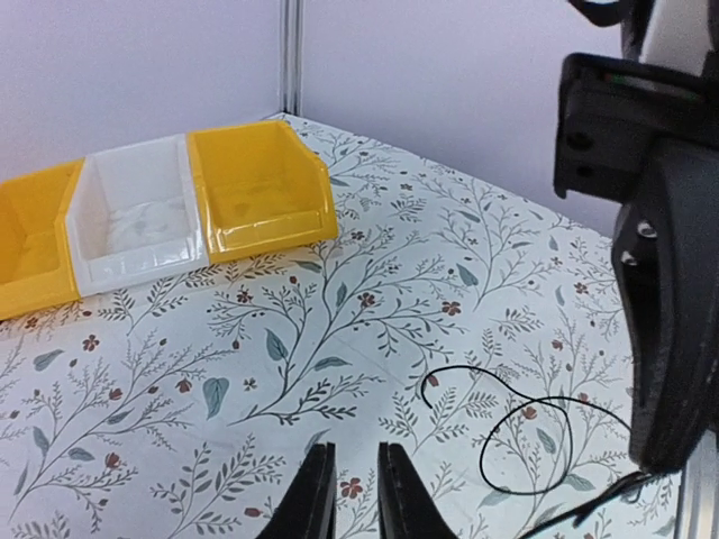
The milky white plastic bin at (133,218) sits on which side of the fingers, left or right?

Left

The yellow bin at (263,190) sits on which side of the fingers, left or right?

Left

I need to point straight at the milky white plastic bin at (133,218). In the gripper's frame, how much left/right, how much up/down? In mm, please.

259 mm left, 32 mm down

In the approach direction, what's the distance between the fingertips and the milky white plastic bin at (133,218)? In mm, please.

311 mm

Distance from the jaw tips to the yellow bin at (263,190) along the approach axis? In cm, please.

37.8 cm

